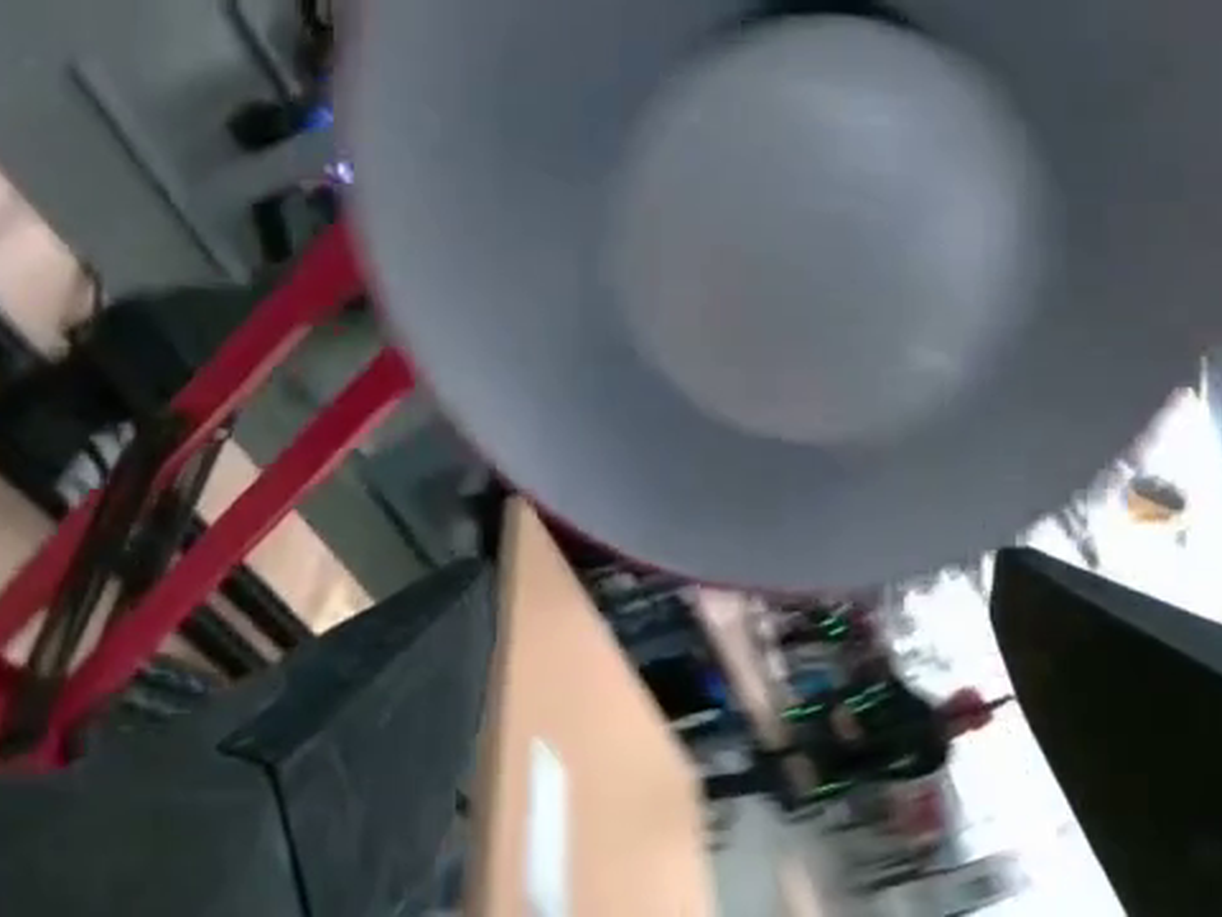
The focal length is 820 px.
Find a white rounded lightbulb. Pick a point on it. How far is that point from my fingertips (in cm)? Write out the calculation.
Where the fingertips would meet: pixel (738, 598), depth: about 10.9 cm
White rounded lightbulb: pixel (826, 217), depth: about 13.5 cm
Forward = object depth - fingertip depth = 13.5 - 10.9 = 2.6 cm
Right of the fingertips: about 1.7 cm
Down from the fingertips: about -5.8 cm
Distance = sqrt(forward^2 + right^2 + down^2) = sqrt(2.6^2 + 1.7^2 + (-5.8)^2) = 6.6 cm
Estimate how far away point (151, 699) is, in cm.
51.1
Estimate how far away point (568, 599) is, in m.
1.213
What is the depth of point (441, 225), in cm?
13.3
